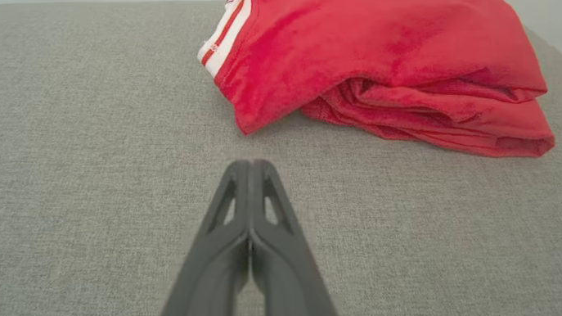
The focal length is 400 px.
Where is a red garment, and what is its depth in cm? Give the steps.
Location: (384, 49)
Opposite edges: (213, 34), (537, 64)
Apparent span = sqrt((537 - 213)**2 + (64 - 34)**2) = 325 px
Actual span ~ 20.3 cm
Distance = focal length * actual span / apparent span = 400 * 20.3 / 325 = 25.0 cm
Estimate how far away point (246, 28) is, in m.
0.252
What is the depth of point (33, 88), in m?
0.284
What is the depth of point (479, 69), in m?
0.239
